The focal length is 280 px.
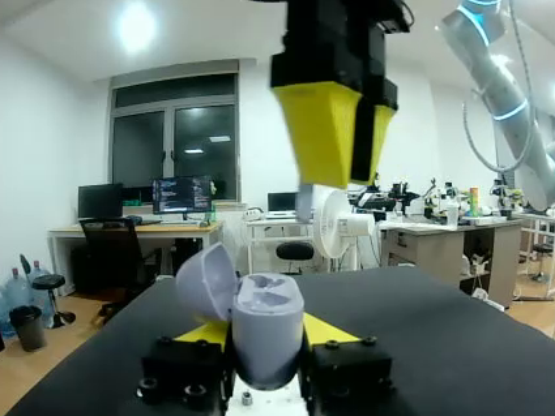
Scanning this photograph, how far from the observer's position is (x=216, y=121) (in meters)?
2.931

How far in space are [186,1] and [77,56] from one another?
1.347 meters

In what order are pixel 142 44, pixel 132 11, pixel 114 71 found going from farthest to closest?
pixel 114 71
pixel 142 44
pixel 132 11

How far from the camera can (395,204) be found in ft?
5.749

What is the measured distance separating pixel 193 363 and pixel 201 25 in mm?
2612

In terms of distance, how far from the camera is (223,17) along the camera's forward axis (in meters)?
1.906

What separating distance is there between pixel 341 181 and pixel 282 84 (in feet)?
0.130

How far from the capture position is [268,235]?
2.561 metres

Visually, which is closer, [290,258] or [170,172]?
[290,258]

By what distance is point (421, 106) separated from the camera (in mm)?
2681

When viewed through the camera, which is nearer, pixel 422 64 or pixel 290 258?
pixel 290 258

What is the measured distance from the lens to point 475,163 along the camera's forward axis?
2795 mm

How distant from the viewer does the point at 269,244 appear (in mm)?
2458

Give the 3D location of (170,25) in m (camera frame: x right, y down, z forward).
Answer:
(-0.917, -1.613, 1.889)

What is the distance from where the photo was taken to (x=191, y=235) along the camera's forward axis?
2.022 meters

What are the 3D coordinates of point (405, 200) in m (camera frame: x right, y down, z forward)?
(0.886, -0.056, 1.760)

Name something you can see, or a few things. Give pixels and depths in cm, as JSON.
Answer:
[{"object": "case", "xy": [267, 325], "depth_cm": 8.4}]

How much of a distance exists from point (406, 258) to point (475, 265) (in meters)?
0.500
